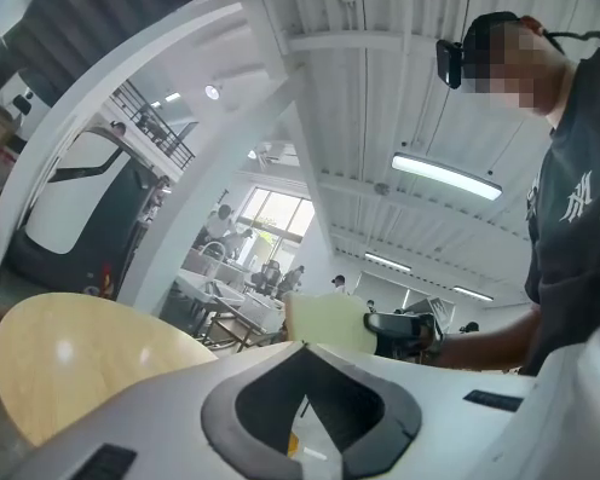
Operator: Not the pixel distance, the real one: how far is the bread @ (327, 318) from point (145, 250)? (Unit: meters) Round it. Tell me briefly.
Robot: ~1.0 meters
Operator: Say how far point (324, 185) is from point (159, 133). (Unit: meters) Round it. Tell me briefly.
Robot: About 5.3 meters, straight-line.
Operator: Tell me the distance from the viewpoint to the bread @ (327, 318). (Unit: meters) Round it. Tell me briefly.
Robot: Close to 0.2 meters.
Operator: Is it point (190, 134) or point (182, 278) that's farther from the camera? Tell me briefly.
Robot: Point (190, 134) sits farther back.
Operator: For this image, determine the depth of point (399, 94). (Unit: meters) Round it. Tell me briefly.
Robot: About 1.1 meters from the camera.
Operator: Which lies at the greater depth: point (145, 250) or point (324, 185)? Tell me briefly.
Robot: Point (324, 185) is the more distant one.
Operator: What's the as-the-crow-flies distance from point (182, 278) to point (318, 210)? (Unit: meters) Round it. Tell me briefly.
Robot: Looks like 2.5 meters.
